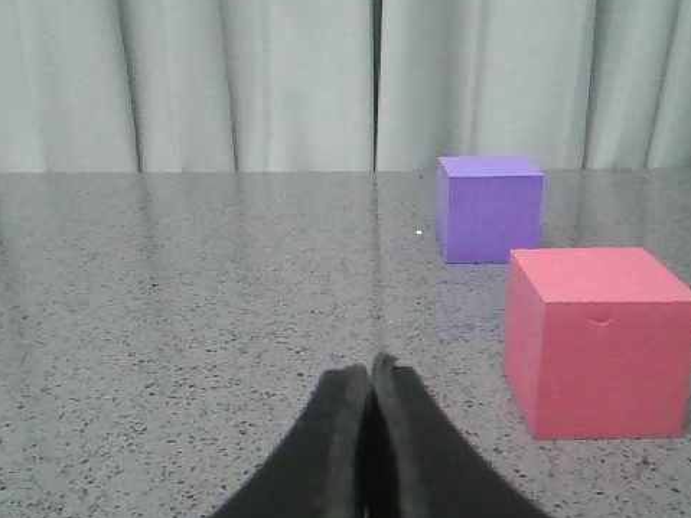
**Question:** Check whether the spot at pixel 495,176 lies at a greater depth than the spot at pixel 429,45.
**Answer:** no

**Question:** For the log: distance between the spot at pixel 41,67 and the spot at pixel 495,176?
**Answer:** It comes to 0.458 m.

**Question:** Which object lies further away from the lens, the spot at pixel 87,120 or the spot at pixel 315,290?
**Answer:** That would be the spot at pixel 87,120.

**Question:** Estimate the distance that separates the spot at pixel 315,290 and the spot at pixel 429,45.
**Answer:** About 0.352 m apart.

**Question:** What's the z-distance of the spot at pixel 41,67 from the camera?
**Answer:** Roughly 0.671 m from the viewpoint.

